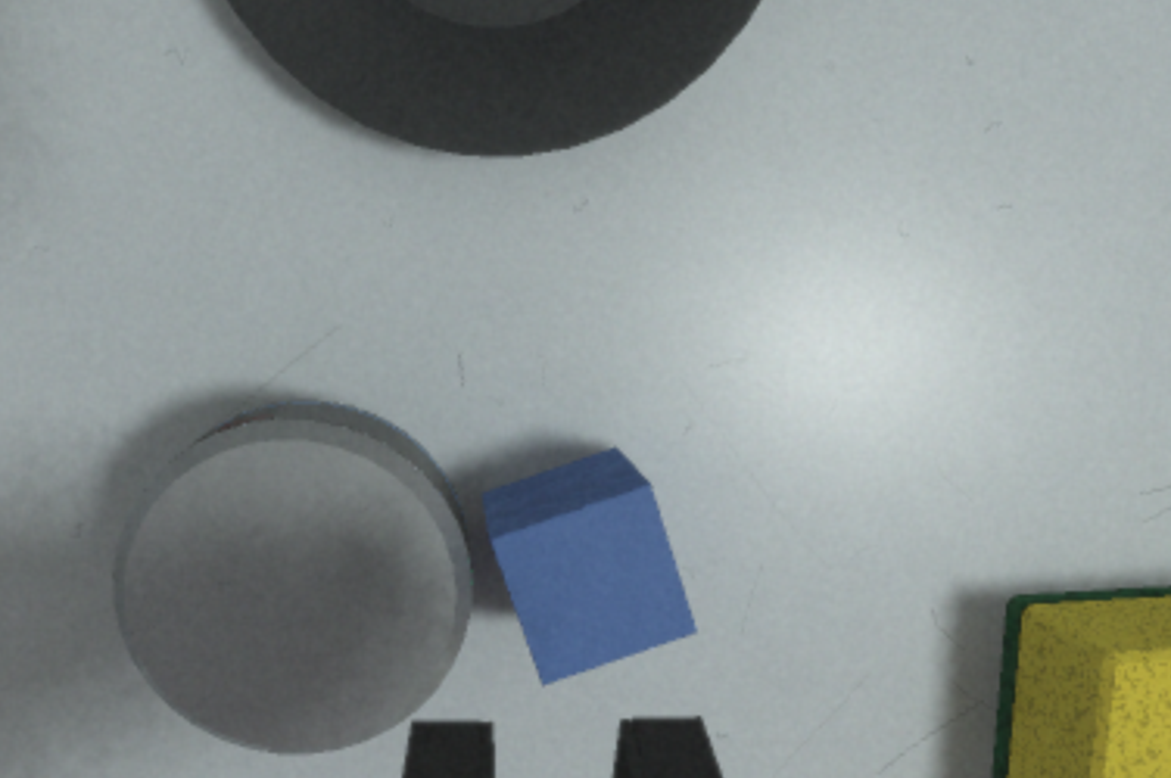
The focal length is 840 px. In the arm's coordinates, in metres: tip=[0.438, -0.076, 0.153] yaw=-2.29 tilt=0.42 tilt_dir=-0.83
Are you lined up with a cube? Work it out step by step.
Cube: at (587, 564)
Going straight down, the gripper lands at: (513, 576)
Gap right in the image ~ 0.017 m
Gap up in the image ~ 0.002 m
Image right, in the arm's axes = (cos(yaw), sin(yaw)) = (cos(-2.29), sin(-2.29)) = (-0.659, -0.752)
Image up, in the arm's axes = (-sin(yaw), cos(yaw)) = (0.752, -0.659)
Move = gap right * image right + gap up * image up = 0.017 * (-0.659, -0.752) + 0.002 * (0.752, -0.659) = (-0.010, -0.014) m
Target = tip + move = (0.438, -0.076) + (-0.010, -0.014) = (0.428, -0.090) m
Length of the move = sqrt((-0.010)**2 + (-0.014)**2) = 0.017 m
Lined up (within 0.02 m)? 0.017 < 0.02, so yes
